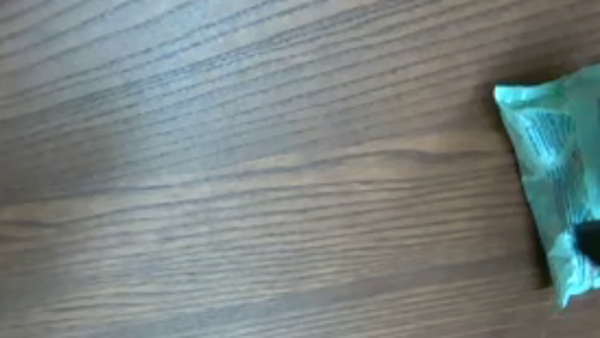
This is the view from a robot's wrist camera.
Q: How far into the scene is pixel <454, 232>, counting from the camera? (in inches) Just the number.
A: 15.8
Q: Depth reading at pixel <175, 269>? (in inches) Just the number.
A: 14.0
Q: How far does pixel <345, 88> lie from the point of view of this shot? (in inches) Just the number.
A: 14.5
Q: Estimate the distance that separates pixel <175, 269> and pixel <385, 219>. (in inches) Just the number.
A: 4.5
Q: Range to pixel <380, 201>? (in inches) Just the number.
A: 15.2
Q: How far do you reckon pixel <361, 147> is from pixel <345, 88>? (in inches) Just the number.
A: 1.2
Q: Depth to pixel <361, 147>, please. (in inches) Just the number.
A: 14.8
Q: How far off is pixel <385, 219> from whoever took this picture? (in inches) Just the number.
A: 15.3
